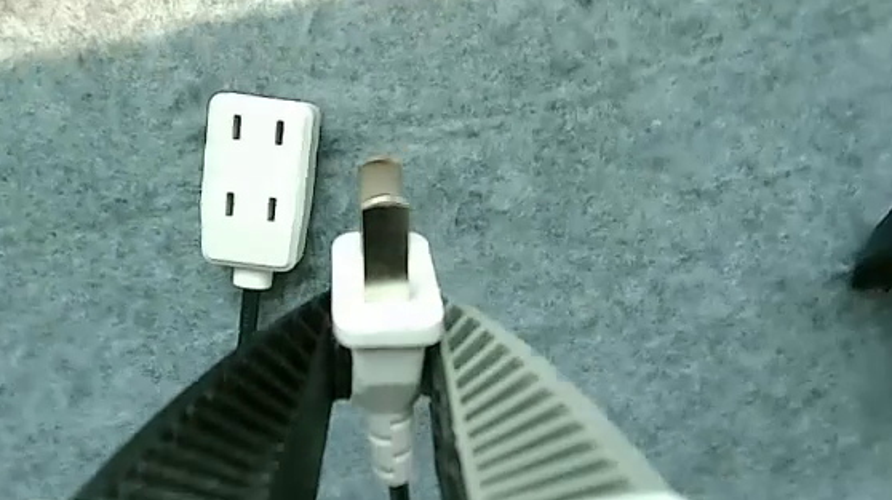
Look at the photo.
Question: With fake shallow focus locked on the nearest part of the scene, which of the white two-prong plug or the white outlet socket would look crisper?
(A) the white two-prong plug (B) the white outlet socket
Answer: A

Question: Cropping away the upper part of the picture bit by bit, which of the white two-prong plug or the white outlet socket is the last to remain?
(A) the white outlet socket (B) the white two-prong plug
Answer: B

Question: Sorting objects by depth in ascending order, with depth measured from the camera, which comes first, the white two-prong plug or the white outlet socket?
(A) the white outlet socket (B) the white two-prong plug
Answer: B

